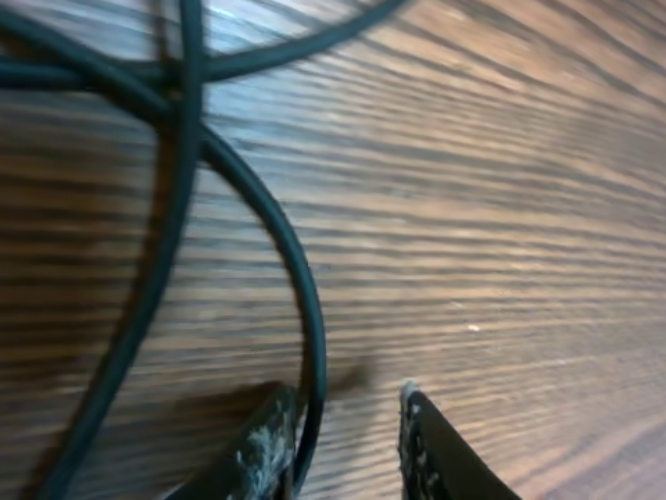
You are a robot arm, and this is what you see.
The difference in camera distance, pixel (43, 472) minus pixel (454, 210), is -3 centimeters.
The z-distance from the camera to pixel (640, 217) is 15 centimeters.
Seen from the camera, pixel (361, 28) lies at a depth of 9 centimeters.
